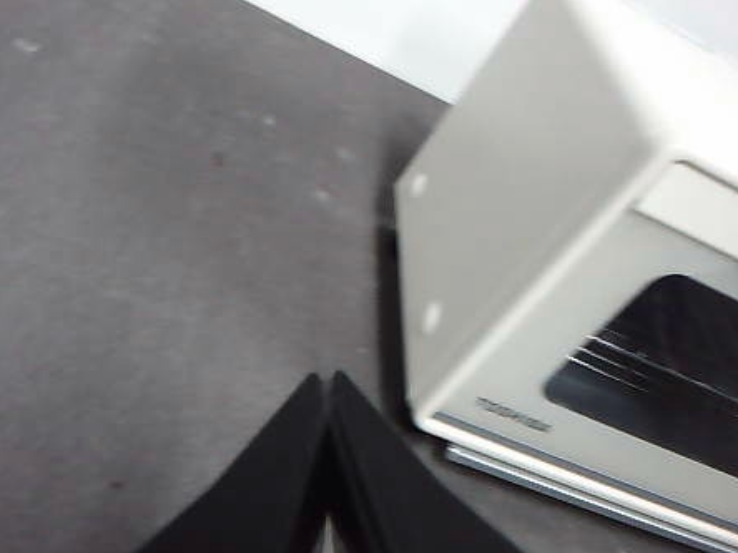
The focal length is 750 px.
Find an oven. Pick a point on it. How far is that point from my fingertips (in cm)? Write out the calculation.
Where the fingertips would meet: at (334, 393), depth ≈ 12.3 cm
Oven: at (565, 244), depth ≈ 29.9 cm
Forward = object depth − fingertip depth = 29.9 − 12.3 = 17.6 cm
Right of the fingertips ≈ 9.3 cm
Down from the fingertips ≈ -1.7 cm
Distance = √(forward² + right² + down²) = √(17.6² + 9.3² + (-1.7)²) = 20.0 cm
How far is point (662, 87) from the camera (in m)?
0.308
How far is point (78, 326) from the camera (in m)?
0.346
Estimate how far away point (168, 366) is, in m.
0.354
